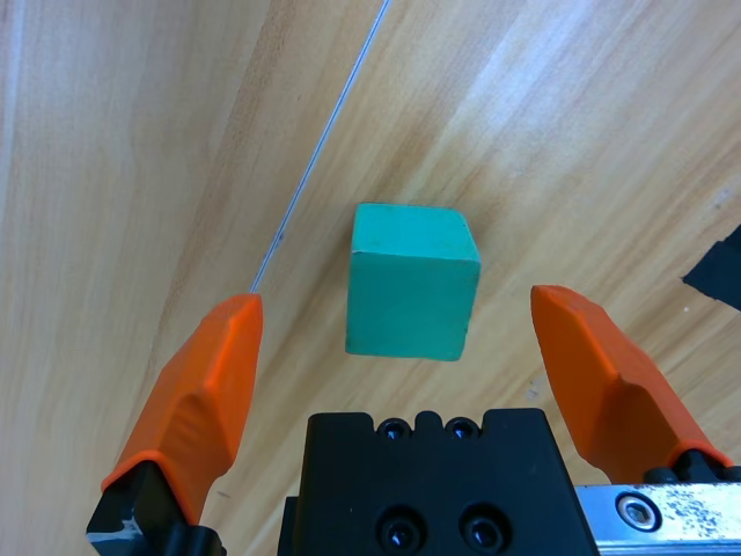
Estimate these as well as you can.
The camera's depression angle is 60°.
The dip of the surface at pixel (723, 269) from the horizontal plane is 0°.
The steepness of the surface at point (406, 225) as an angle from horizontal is 89°.
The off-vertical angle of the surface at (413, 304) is 89°.
